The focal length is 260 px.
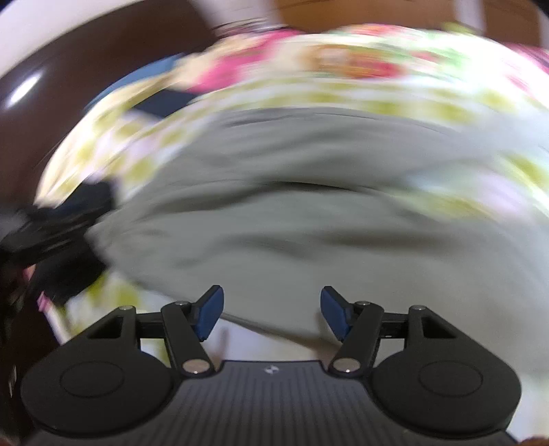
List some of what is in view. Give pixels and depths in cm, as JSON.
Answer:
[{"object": "pants", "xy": [292, 223], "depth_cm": 25.1}]

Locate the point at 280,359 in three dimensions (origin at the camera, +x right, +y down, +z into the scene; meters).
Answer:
(0.004, 0.095, 0.172)

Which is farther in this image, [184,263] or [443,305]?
[184,263]

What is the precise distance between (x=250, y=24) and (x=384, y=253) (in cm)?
173.6

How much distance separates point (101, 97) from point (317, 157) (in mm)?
784

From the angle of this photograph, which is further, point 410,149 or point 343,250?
point 410,149

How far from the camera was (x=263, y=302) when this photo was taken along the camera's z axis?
8.19 inches

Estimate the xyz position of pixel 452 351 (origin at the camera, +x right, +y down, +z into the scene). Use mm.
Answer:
(49, 33, 53)

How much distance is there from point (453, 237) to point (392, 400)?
20.4 centimetres

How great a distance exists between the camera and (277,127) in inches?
14.95

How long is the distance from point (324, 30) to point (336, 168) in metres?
2.224

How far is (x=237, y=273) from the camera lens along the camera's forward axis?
23.5cm

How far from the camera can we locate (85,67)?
2.099 ft

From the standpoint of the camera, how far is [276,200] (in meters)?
0.275

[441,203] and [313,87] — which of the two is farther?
[313,87]

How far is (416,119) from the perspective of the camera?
0.318 m

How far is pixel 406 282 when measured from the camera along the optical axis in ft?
0.588

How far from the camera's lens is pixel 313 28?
1.703 meters
